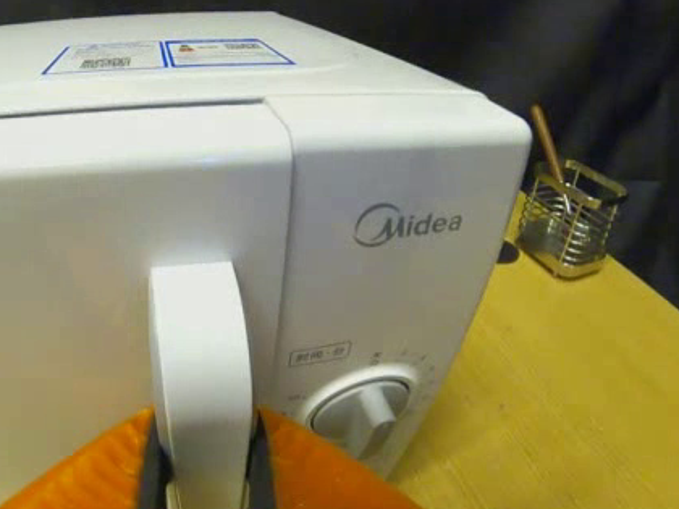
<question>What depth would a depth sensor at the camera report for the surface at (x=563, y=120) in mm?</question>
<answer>Around 645 mm.</answer>
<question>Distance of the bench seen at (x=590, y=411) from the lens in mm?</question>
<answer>Around 357 mm.</answer>
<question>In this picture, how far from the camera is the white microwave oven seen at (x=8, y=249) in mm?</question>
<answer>Around 100 mm.</answer>
